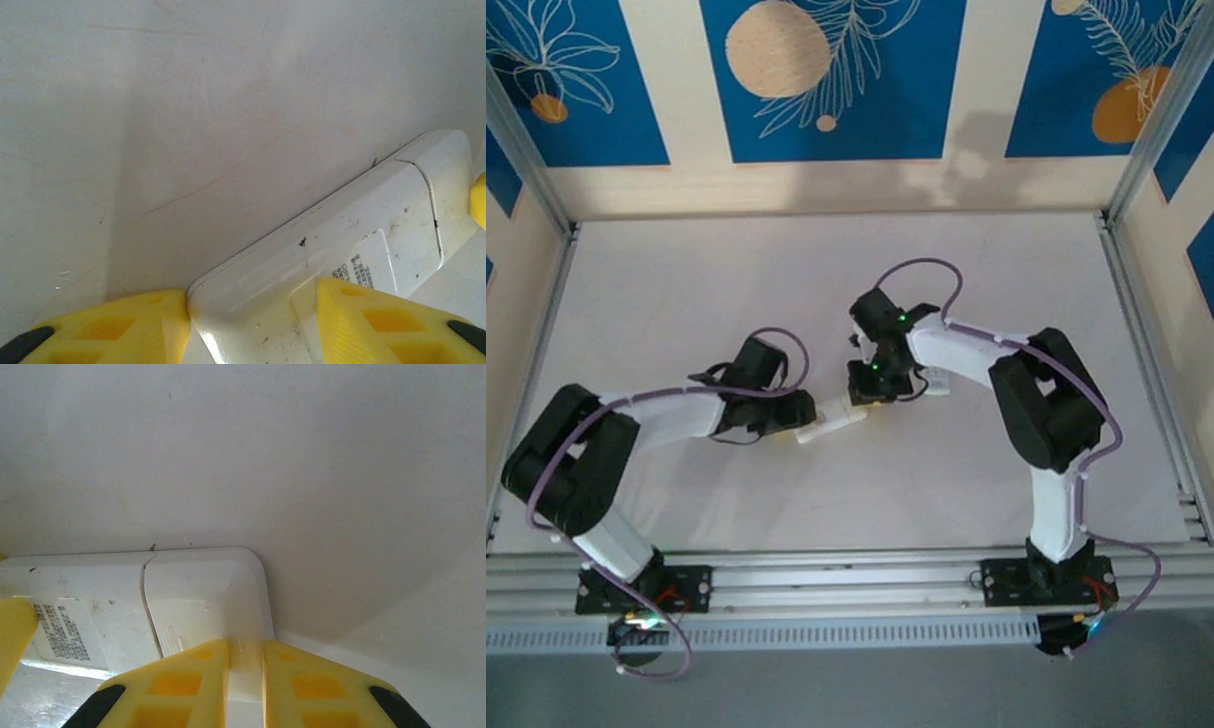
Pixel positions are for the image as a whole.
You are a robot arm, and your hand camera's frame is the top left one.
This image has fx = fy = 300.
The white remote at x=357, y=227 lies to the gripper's right.
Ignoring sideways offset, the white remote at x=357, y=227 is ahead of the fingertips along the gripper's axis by 1 centimetre.
